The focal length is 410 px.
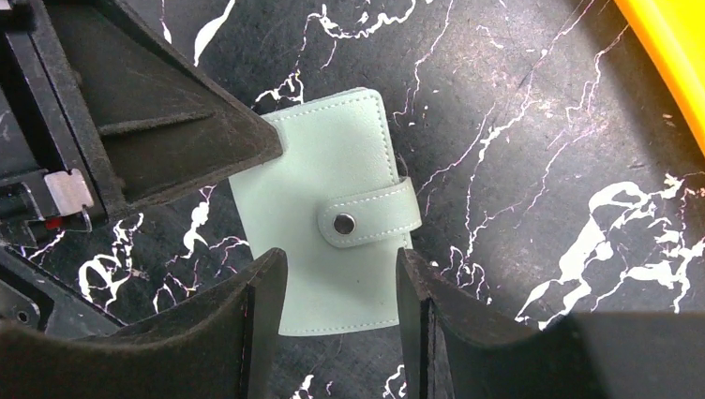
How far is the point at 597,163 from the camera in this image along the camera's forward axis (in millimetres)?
166

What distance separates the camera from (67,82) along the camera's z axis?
100 millimetres

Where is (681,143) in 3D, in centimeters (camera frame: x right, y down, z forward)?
(13.1, -2.2, 15.8)

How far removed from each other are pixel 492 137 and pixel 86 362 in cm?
16.3

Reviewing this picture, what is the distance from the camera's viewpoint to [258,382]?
10.4 centimetres

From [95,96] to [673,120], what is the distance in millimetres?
204

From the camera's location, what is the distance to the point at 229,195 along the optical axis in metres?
0.20

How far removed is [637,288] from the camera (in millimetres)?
175

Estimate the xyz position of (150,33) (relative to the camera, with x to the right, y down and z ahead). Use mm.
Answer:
(-62, -51, 125)

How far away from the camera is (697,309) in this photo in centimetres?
17.1

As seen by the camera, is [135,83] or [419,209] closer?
[135,83]

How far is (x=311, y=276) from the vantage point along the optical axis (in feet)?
0.61

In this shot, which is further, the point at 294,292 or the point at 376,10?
the point at 294,292

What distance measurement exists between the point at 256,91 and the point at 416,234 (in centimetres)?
10.0

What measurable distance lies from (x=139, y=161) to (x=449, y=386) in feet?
0.36

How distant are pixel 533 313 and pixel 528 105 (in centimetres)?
9.5

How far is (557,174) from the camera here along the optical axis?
17.1cm

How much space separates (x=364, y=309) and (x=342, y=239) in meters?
0.03

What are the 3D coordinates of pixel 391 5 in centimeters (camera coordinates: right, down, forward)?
(1.6, -8.0, 16.9)

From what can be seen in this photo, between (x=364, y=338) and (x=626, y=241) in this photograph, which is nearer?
(x=626, y=241)

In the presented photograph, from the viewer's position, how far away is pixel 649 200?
166 mm
